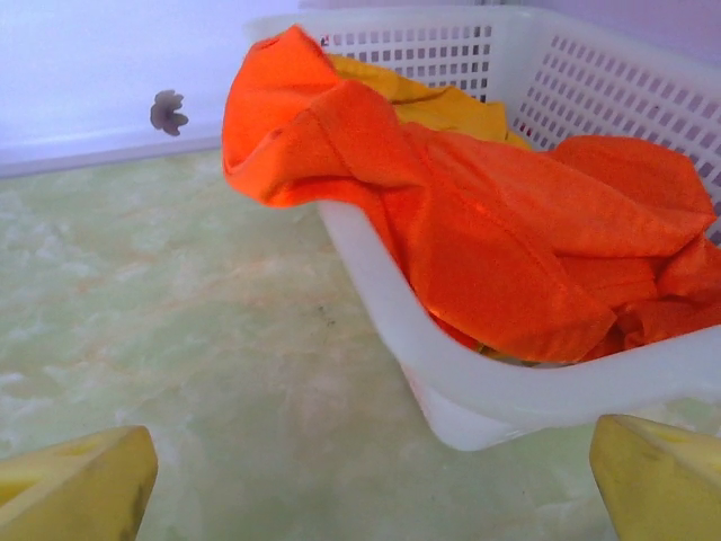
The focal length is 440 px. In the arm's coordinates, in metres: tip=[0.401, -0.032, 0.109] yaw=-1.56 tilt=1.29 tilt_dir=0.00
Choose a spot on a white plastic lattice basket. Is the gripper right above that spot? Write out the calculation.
White plastic lattice basket: at (496, 395)
Where the gripper would land: below the picture
Gap right in the picture ≈ 0.030 m
Gap up in the picture ≈ 0.015 m
Picture right, in the arm's axes = (cos(yaw), sin(yaw)) = (cos(-1.56), sin(-1.56)) = (0.011, -1.000)
Picture up, in the arm's axes = (-sin(yaw), cos(yaw)) = (1.000, 0.011)
Move = gap right * picture right + gap up * picture up = 0.030 * (0.011, -1.000) + 0.015 * (1.000, 0.011) = (0.015, -0.030) m
Goal = tip + move = (0.401, -0.032) + (0.015, -0.030) = (0.416, -0.062) m
Distance to move = sqrt(0.015^2 + (-0.030)^2) = 0.034 m
Lined up (within 0.02 m)? 0.034 >= 0.02, so no
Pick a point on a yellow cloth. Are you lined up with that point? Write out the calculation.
Yellow cloth: at (451, 107)
Where the gripper would land: below the picture
Gap right in the picture ≈ 0.070 m
Gap up in the picture ≈ 0.305 m
Picture right, in the arm's axes = (cos(yaw), sin(yaw)) = (cos(-1.56), sin(-1.56)) = (0.011, -1.000)
Picture up, in the arm's axes = (-sin(yaw), cos(yaw)) = (1.000, 0.011)
Move = gap right * picture right + gap up * picture up = 0.070 * (0.011, -1.000) + 0.305 * (1.000, 0.011) = (0.306, -0.067) m
Goal = tip + move = (0.401, -0.032) + (0.306, -0.067) = (0.707, -0.099) m
Distance to move = sqrt(0.306^2 + (-0.067)^2) = 0.313 m
Lined up (within 0.02 m)? 0.313 >= 0.02, so no
